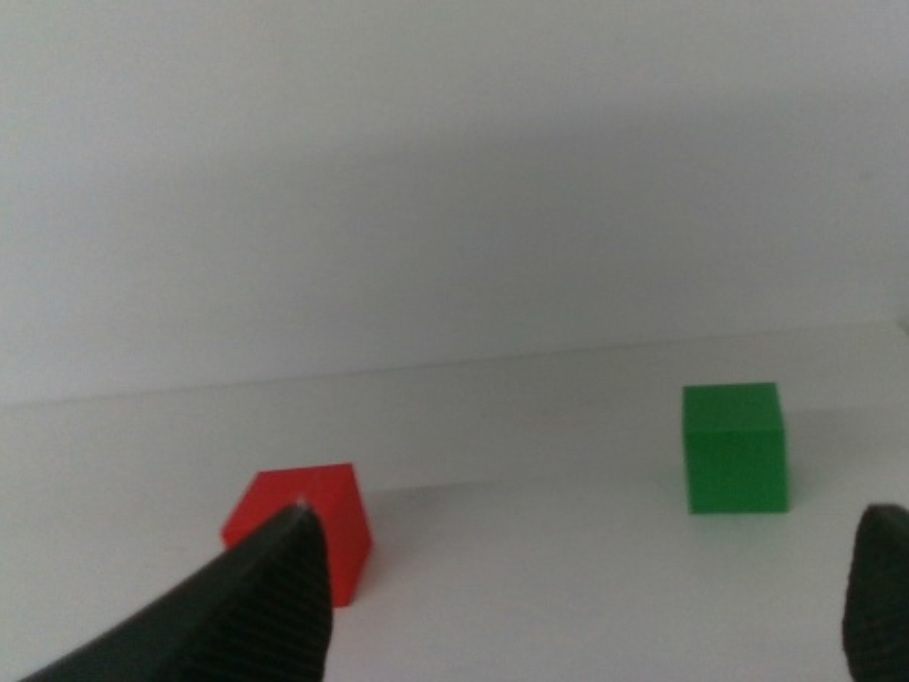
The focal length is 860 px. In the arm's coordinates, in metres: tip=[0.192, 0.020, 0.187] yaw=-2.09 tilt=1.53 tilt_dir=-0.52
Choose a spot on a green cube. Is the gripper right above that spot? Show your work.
Green cube: pixel (733, 449)
Going straight down, the gripper lands: below the image
Gap right in the image ≈ 0.074 m
Gap up in the image ≈ 0.276 m
Image right, in the arm's axes = (cos(yaw), sin(yaw)) = (cos(-2.09), sin(-2.09)) = (-0.496, -0.868)
Image up, in the arm's axes = (-sin(yaw), cos(yaw)) = (0.868, -0.496)
Move = gap right · image right + gap up · image up = 0.074 · (-0.496, -0.868) + 0.276 · (0.868, -0.496) = (0.203, -0.201) m
New position = tip + move = (0.192, 0.020) + (0.203, -0.201) = (0.395, -0.181) m
Distance to move = √(0.203² + (-0.201)²) = 0.286 m
Lined up (within 0.02 m)? 0.286 ≥ 0.02, so no
